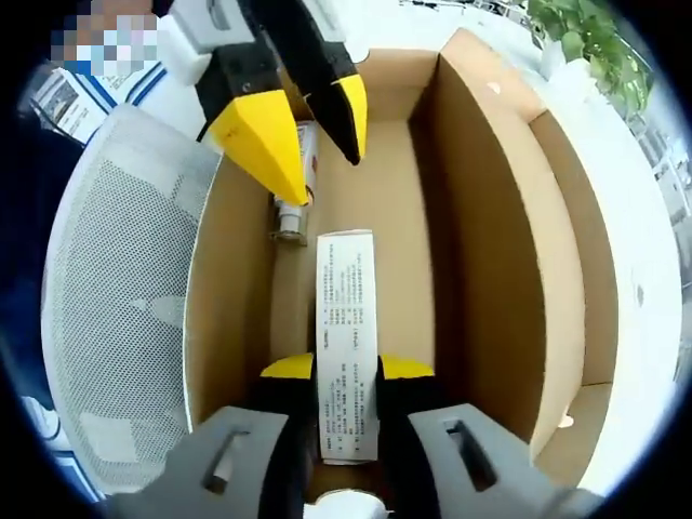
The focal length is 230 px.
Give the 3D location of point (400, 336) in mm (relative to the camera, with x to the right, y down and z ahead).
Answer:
(38, 57, 150)

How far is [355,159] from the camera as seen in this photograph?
115mm

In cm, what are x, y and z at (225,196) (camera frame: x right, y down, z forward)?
(-7.0, -3.5, 11.6)

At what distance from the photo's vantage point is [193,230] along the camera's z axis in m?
0.222

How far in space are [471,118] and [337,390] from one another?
173mm

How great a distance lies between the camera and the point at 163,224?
0.192 meters

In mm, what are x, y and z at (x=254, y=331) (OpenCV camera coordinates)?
(-62, 51, 139)

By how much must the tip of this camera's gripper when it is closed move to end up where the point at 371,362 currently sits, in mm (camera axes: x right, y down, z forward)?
(-1, -9, -37)

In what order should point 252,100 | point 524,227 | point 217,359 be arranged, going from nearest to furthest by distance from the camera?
point 252,100 → point 524,227 → point 217,359

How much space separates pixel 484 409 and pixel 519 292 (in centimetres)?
7.1

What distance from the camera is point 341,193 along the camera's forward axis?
0.190 meters

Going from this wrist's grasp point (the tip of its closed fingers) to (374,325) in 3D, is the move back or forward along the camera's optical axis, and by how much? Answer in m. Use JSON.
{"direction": "back", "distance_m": 0.031}

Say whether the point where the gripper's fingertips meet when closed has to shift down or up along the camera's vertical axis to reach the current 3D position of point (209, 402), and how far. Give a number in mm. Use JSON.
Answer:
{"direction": "down", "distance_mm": 20}

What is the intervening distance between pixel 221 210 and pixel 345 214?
100 millimetres

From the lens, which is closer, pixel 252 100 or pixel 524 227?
pixel 252 100

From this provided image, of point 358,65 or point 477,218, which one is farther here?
point 358,65

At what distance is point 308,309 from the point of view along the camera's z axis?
163mm

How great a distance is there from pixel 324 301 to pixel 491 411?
0.110 meters

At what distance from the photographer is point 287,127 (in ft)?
0.219

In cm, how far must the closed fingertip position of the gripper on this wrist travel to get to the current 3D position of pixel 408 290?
5.5

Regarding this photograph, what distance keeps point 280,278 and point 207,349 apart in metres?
0.089

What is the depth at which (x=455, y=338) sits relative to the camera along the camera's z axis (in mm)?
141

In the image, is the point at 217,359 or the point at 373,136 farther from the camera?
the point at 373,136

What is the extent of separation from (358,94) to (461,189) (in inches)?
3.85

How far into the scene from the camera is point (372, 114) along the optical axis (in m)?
0.199

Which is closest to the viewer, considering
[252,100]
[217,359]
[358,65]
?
[252,100]

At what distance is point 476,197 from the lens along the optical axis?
123 mm
